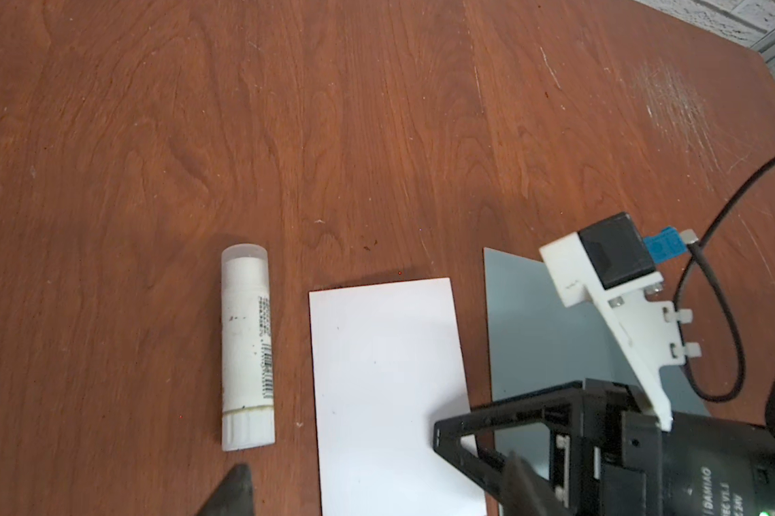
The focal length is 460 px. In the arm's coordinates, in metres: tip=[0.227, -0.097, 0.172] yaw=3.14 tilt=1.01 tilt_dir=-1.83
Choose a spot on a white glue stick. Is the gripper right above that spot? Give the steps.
White glue stick: at (245, 283)
Going straight down, the gripper lands at: (252, 489)
Error right in the image ≈ -0.019 m
Error up in the image ≈ 0.091 m
Image right, in the arm's axes = (cos(yaw), sin(yaw)) = (cos(3.14), sin(3.14)) = (-1.000, 0.002)
Image up, in the arm's axes = (-sin(yaw), cos(yaw)) = (-0.002, -1.000)
Move = error right * image right + error up * image up = -0.019 * (-1.000, 0.002) + 0.091 * (-0.002, -1.000) = (0.019, -0.091) m
Target = tip + move = (0.227, -0.097) + (0.019, -0.091) = (0.246, -0.188) m
Distance to move = sqrt(0.019^2 + (-0.091)^2) = 0.093 m
Lined up (within 0.02 m)? 0.093 >= 0.02, so no
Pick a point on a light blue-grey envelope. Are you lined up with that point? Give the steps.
Light blue-grey envelope: at (550, 343)
Going straight down, the gripper lands at: (252, 489)
Error right in the image ≈ 0.205 m
Error up in the image ≈ 0.086 m
Image right, in the arm's axes = (cos(yaw), sin(yaw)) = (cos(3.14), sin(3.14)) = (-1.000, 0.002)
Image up, in the arm's axes = (-sin(yaw), cos(yaw)) = (-0.002, -1.000)
Move = error right * image right + error up * image up = 0.205 * (-1.000, 0.002) + 0.086 * (-0.002, -1.000) = (-0.205, -0.086) m
Target = tip + move = (0.227, -0.097) + (-0.205, -0.086) = (0.022, -0.183) m
Distance to move = sqrt((-0.205)^2 + (-0.086)^2) = 0.222 m
Lined up (within 0.02 m)? 0.222 >= 0.02, so no
